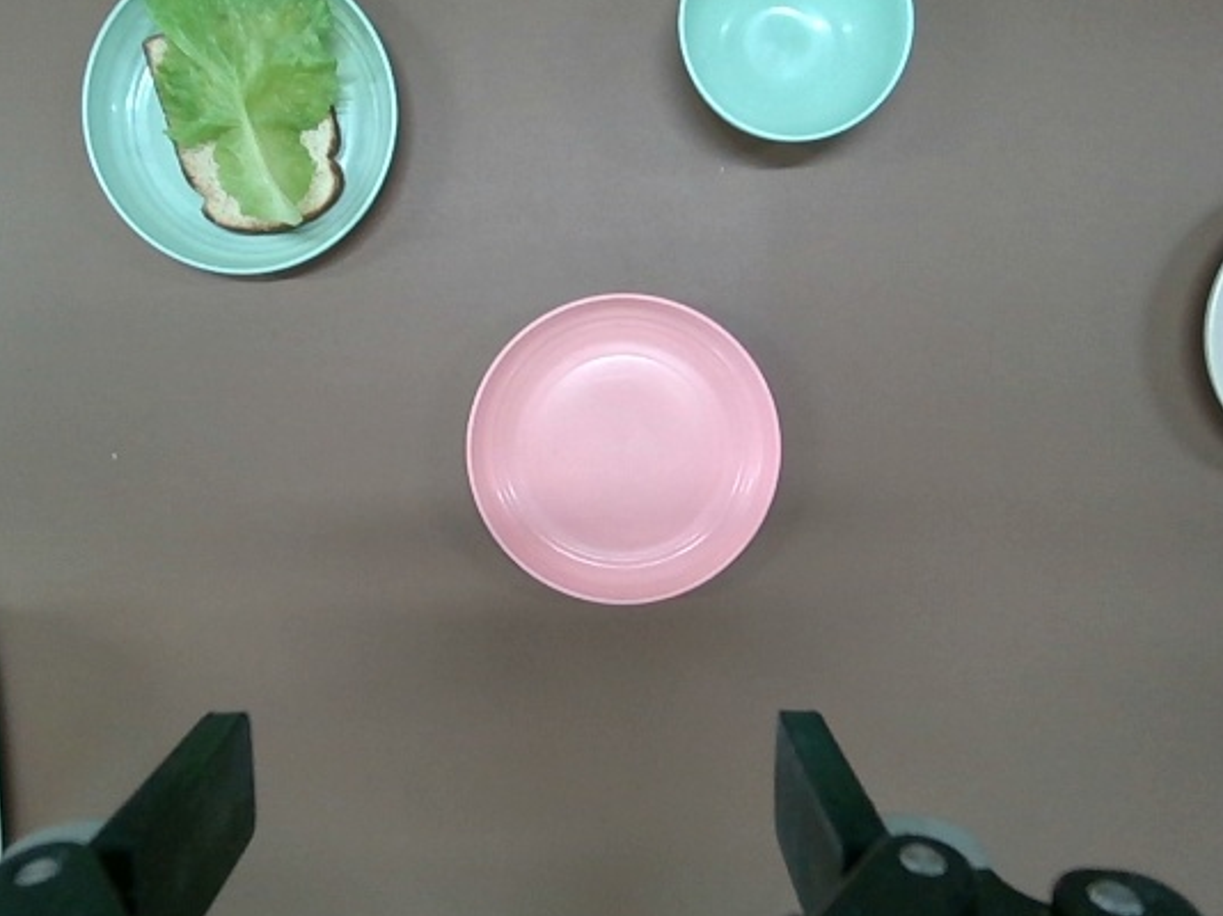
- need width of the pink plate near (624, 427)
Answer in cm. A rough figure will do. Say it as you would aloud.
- twenty centimetres
